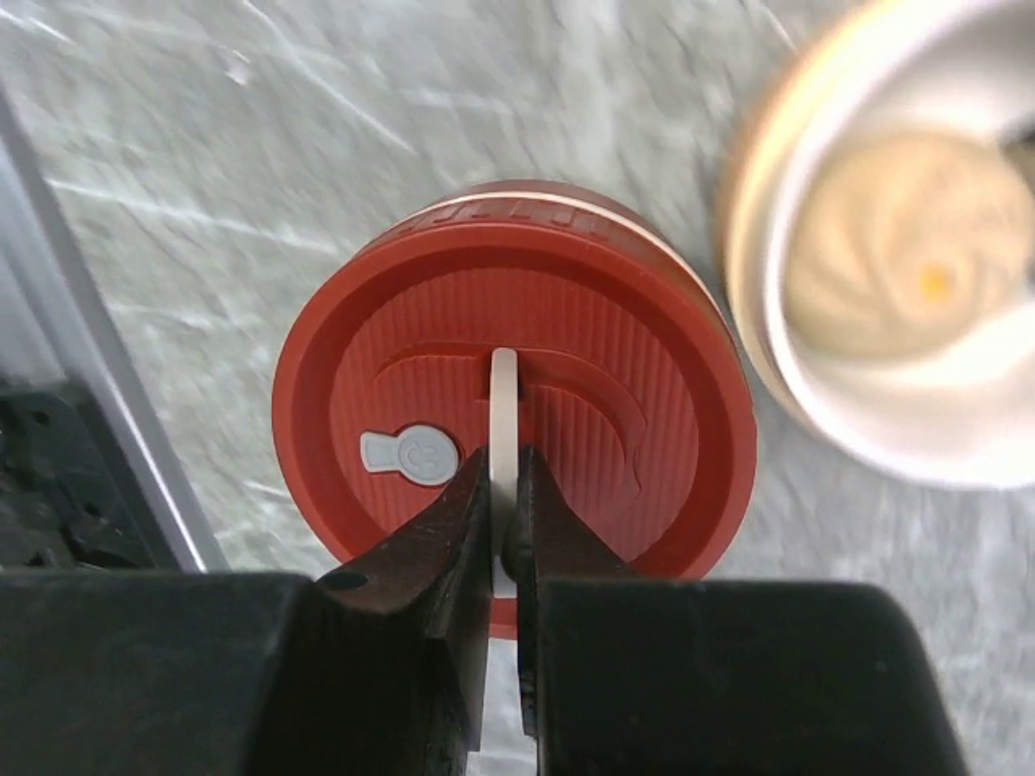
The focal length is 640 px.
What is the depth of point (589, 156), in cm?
18.1
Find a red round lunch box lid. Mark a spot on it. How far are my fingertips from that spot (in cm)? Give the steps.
Where the fingertips would meet: at (506, 463), depth ~ 14.9 cm
Red round lunch box lid: at (544, 270), depth ~ 13.5 cm
Forward = object depth - fingertip depth = 13.5 - 14.9 = -1.4 cm
Right of the fingertips ~ 0.8 cm
Down from the fingertips ~ -4.2 cm
Straight-line distance = sqrt(forward**2 + right**2 + down**2) = sqrt((-1.4)**2 + 0.8**2 + (-4.2)**2) = 4.5 cm
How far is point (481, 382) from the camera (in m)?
0.143
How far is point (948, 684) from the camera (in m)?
0.257
